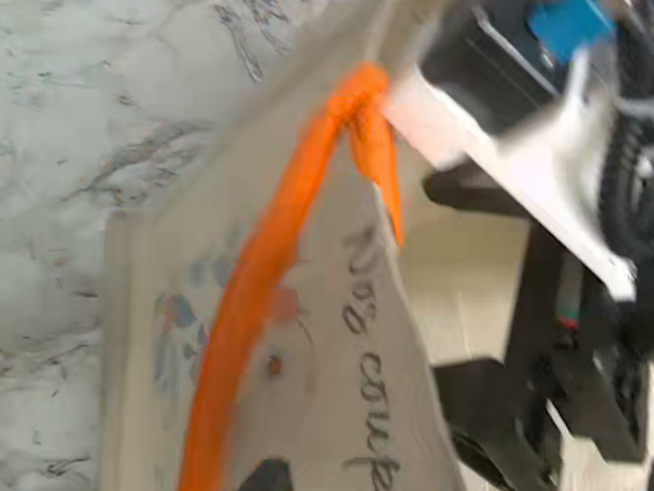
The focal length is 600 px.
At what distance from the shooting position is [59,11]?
1.649 ft

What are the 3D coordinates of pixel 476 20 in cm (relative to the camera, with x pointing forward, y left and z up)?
(12.5, -3.4, 4.7)

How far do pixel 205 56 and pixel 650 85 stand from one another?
0.409 meters

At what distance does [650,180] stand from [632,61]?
0.107 ft

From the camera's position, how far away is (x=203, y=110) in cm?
46.5

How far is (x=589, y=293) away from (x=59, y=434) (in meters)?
0.333

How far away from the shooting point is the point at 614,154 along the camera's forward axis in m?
0.132

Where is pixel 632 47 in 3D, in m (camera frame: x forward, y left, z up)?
(0.117, -0.068, 0.041)

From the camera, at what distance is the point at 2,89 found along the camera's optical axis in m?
0.480

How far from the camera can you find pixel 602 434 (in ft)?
0.597

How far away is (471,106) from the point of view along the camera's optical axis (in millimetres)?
137

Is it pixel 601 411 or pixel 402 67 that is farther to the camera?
pixel 601 411

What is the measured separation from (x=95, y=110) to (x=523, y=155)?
0.400 metres

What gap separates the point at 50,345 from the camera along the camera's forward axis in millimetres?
416

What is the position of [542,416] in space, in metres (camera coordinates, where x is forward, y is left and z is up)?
(0.170, -0.063, -0.046)

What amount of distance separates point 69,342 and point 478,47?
1.162ft

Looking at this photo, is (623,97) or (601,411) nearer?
(623,97)

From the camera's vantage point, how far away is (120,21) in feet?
1.629

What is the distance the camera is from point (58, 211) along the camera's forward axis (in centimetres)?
44.5

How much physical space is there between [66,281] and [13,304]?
30mm
